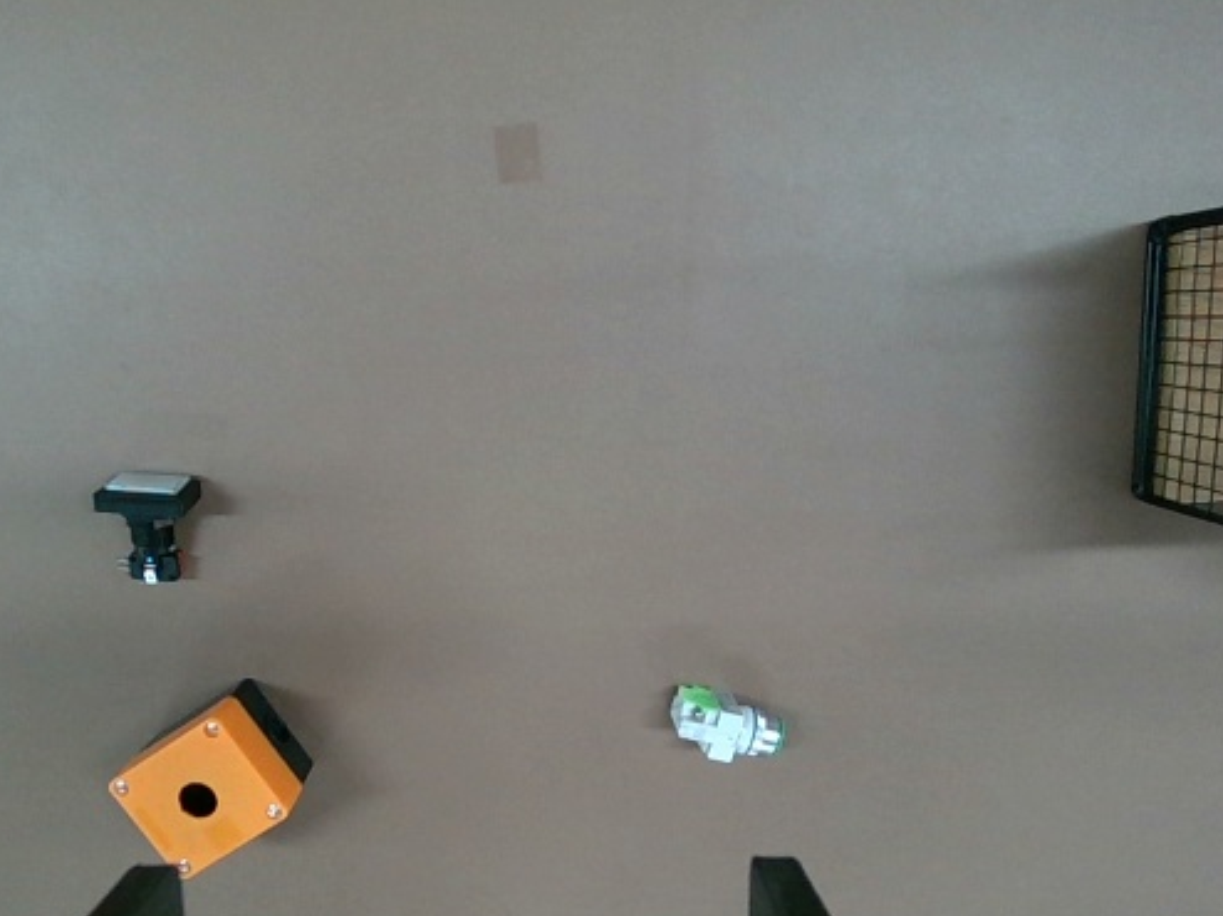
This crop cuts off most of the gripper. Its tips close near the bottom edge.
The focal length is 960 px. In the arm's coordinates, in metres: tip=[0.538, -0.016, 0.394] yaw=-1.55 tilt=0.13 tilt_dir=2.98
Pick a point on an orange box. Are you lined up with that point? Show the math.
Orange box: pixel (219, 781)
Where the gripper would land: (529, 482)
Error right in the image ≈ -0.173 m
Error up in the image ≈ -0.151 m
Image right, in the arm's axes = (cos(yaw), sin(yaw)) = (cos(-1.55), sin(-1.55)) = (0.021, -1.000)
Image up, in the arm's axes = (-sin(yaw), cos(yaw)) = (1.000, 0.021)
Move = error right × image right + error up × image up = -0.173 × (0.021, -1.000) + (-0.151) × (1.000, 0.021) = (-0.155, 0.170) m
Target = tip + move = (0.538, -0.016) + (-0.155, 0.170) = (0.383, 0.154) m
Distance to move = √((-0.155)² + 0.170²) = 0.230 m
Lined up (within 0.02 m)? 0.230 ≥ 0.02, so no
